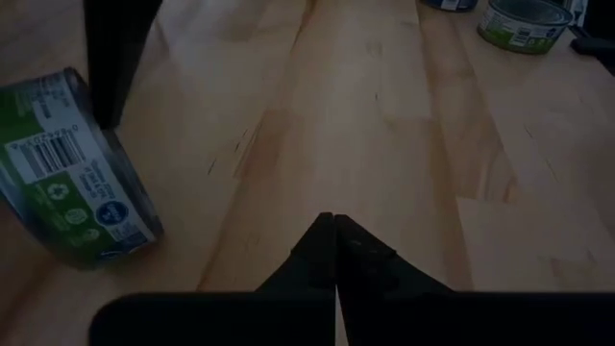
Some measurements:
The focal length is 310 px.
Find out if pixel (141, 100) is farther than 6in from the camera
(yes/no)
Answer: Yes
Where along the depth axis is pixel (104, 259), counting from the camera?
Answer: 12.4cm
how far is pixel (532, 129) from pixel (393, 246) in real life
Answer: 17.7cm
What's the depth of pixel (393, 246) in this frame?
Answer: 17.4cm
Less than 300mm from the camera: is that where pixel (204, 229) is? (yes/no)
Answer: Yes
